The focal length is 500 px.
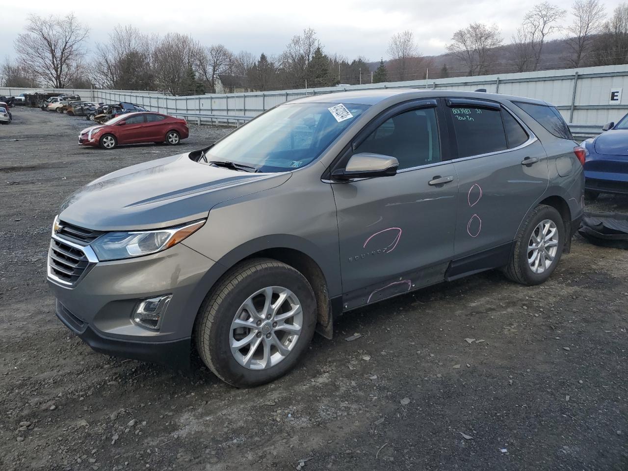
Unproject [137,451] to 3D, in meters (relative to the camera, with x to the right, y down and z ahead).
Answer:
(-0.90, 1.10, 2.56)

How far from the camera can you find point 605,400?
9.85ft

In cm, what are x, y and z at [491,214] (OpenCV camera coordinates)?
(152, -18, 427)

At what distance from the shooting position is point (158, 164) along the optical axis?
4.19m

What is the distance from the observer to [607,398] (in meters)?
3.02

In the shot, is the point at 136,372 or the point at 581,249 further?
the point at 581,249

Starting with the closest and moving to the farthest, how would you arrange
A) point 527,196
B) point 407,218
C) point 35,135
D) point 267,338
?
point 267,338 < point 407,218 < point 527,196 < point 35,135

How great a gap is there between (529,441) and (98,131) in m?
21.2

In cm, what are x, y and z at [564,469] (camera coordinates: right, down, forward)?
(122, 114, 243)

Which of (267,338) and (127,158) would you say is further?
(127,158)

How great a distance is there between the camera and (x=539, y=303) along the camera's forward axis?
4469 millimetres

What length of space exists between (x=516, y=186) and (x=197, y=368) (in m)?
3.07

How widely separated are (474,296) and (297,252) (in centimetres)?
220

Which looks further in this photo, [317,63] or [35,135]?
[317,63]

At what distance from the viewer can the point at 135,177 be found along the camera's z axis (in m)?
3.63

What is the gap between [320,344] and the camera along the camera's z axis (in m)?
3.72

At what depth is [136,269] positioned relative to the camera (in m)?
2.68

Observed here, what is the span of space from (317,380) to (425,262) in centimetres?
128

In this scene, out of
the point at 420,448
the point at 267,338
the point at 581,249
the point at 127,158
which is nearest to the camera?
the point at 420,448

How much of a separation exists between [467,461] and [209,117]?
32.7 metres

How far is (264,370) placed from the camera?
311 centimetres

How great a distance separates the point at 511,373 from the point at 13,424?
9.91 feet

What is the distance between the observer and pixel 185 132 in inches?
896
